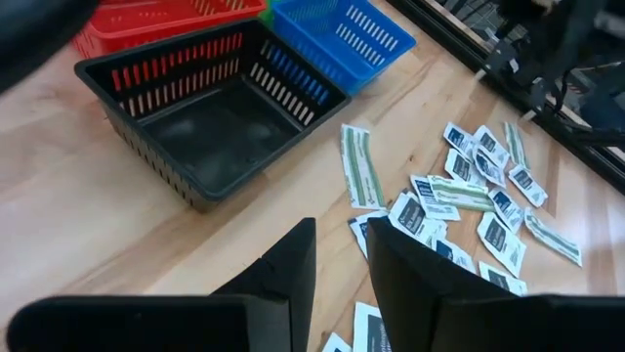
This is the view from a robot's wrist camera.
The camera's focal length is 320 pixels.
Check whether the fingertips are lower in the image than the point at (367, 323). no
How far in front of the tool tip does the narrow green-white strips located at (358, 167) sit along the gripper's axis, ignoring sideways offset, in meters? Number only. 0.186
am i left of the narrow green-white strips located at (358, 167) yes
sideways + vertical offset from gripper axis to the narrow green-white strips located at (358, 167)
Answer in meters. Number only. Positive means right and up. (0.031, -0.036)
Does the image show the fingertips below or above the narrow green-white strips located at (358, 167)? below
